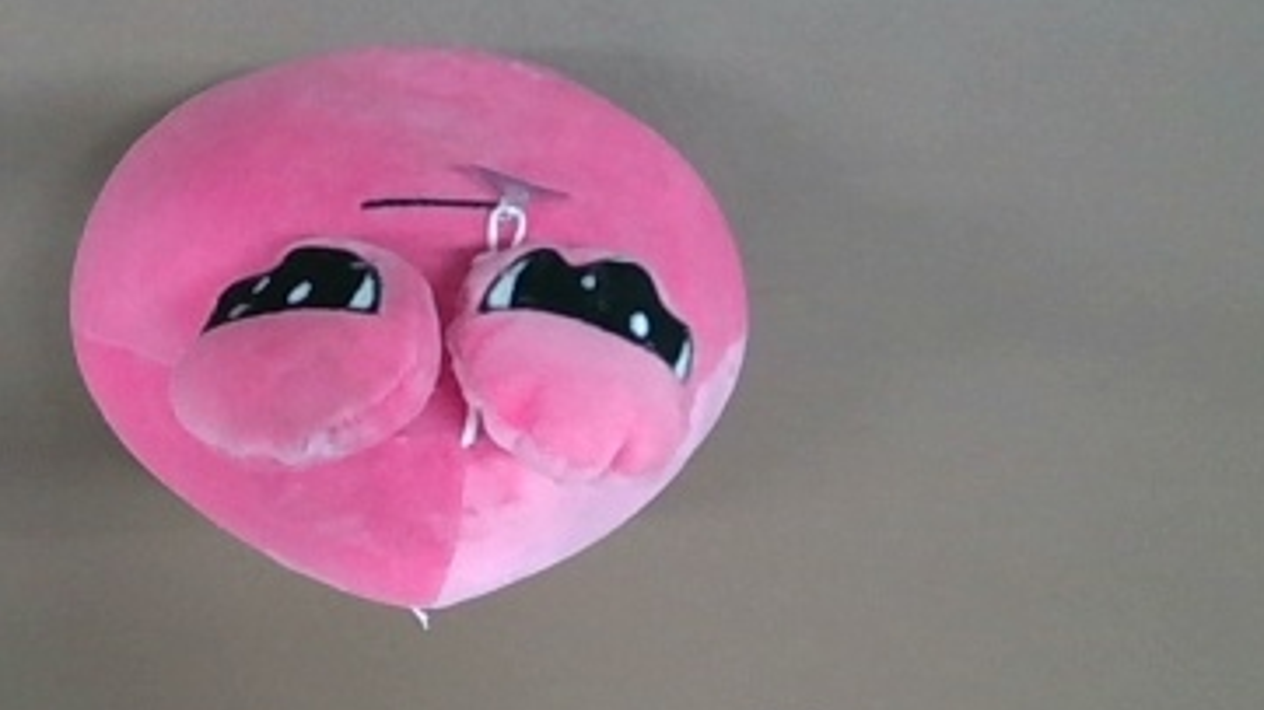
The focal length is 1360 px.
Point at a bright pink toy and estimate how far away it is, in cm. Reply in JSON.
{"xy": [407, 302], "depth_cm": 28.7}
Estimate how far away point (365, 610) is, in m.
0.486
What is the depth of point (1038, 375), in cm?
46.8
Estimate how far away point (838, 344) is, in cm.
46.6
